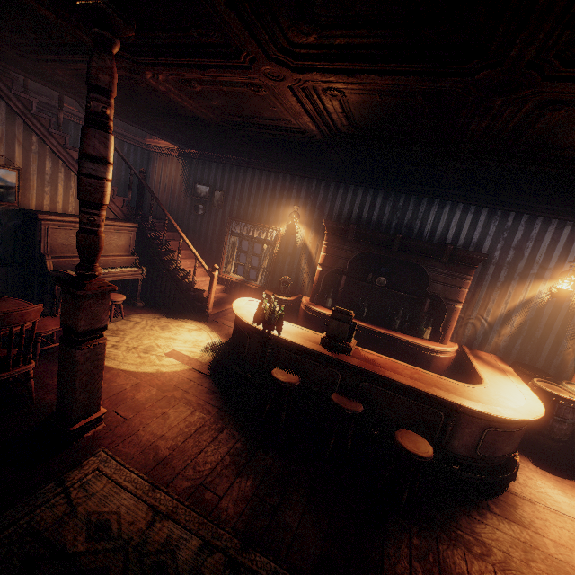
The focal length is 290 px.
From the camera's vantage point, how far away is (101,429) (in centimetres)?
320

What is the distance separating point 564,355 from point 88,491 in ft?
24.8

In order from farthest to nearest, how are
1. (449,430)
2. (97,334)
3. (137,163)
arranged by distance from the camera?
(137,163) → (449,430) → (97,334)

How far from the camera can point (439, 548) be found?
2.73 metres

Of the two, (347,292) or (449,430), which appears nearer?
(449,430)

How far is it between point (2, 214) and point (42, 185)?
32.3 inches

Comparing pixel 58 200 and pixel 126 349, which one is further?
pixel 58 200

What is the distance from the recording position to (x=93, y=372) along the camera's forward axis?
2949 mm

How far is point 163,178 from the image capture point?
27.5ft

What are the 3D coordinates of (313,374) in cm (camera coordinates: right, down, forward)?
(38, 128, 425)

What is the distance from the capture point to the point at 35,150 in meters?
5.03

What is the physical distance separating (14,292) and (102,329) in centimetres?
399

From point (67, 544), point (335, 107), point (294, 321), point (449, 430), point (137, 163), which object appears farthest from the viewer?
point (137, 163)

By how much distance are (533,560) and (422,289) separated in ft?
14.0

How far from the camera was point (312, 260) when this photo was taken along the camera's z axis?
702 centimetres

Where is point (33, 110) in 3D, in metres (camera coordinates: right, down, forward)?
(-4.21, -2.93, 4.77)

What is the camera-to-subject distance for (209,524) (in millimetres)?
2467

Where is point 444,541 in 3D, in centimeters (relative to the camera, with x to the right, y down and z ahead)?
(153, 248, 281)

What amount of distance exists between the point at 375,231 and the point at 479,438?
387 cm

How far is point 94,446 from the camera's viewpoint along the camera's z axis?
296 cm

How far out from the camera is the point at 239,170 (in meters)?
7.45

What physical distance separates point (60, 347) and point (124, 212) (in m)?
4.93
